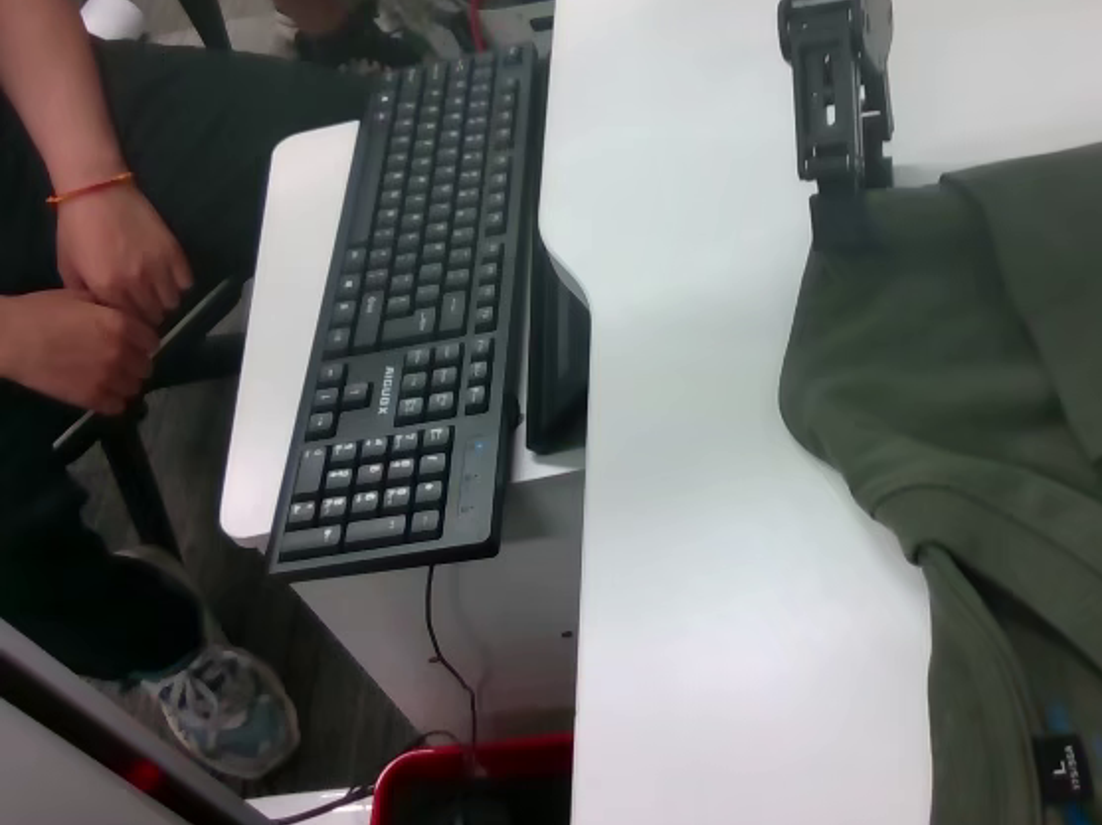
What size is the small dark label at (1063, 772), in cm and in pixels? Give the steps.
True span: about 1.5 cm
Edges: (1057, 736), (1068, 801)
Apparent span = sqrt((1068 - 1057)^2 + (801 - 736)^2) = 66 px
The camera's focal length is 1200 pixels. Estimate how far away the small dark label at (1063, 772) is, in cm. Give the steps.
Depth = focal length * true span / apparent span = 1200 * 1.5 / 66 = 27.3 cm
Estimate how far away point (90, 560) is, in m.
1.005
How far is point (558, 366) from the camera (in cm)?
66.9
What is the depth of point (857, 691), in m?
0.341
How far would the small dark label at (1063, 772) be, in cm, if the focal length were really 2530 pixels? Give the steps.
Depth = focal length * true span / apparent span = 2530 * 1.5 / 66 = 57.5 cm
